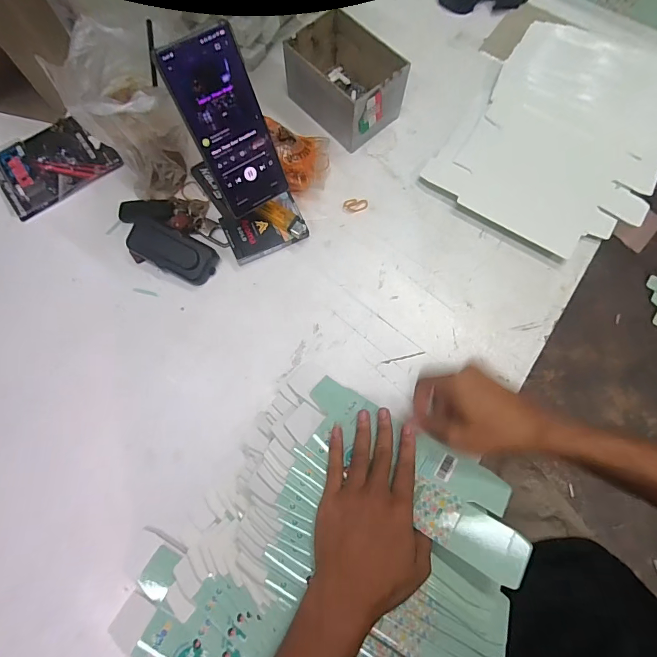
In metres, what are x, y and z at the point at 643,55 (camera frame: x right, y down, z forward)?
(0.458, -0.397, 0.563)

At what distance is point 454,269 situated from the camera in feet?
1.592

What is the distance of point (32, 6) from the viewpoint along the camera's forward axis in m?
0.481

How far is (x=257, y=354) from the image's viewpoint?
1.494ft

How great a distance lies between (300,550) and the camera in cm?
35.7

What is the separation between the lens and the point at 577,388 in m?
1.131

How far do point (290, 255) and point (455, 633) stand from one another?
42.1 cm

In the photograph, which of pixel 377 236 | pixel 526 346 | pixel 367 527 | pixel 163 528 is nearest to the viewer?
pixel 367 527

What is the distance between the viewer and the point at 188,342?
1.519 ft

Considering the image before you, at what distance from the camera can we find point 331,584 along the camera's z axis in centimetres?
31.0

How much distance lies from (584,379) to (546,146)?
853 millimetres

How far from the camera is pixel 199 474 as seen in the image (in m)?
0.417

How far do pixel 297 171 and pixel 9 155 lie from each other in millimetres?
381

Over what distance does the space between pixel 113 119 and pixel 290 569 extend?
0.453 metres

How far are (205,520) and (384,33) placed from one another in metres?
0.731

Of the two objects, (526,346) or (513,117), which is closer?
(526,346)

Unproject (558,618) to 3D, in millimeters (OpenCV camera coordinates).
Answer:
(240, 302, 403)

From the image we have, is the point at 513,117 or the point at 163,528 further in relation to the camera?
the point at 513,117

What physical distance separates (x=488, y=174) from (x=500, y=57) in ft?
0.654

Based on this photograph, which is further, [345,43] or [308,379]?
[345,43]

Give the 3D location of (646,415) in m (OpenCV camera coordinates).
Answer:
(0.900, 0.247, 1.093)

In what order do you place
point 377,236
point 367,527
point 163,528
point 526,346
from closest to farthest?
point 367,527, point 163,528, point 526,346, point 377,236

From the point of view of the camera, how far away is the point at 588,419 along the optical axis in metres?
1.099
